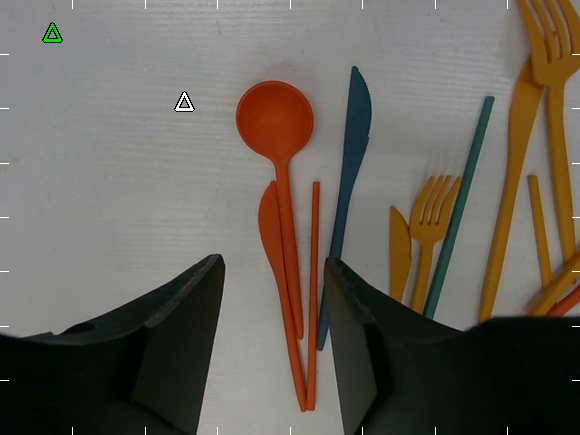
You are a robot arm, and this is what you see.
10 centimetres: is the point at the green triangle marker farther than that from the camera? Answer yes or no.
yes

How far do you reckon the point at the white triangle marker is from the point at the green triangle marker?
7.6 centimetres

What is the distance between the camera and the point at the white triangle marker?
19.5 centimetres

